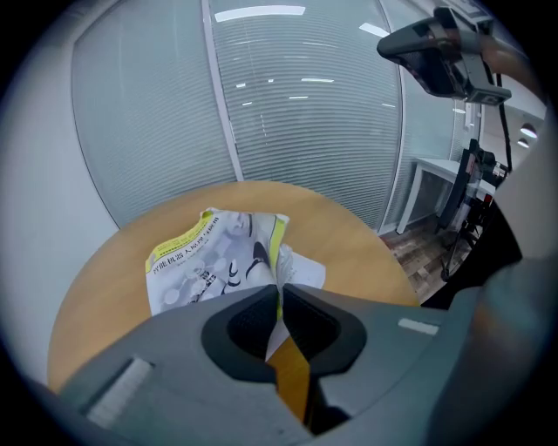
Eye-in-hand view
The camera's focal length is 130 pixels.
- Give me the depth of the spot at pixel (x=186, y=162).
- 0.560 metres.
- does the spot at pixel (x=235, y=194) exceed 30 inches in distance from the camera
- No.
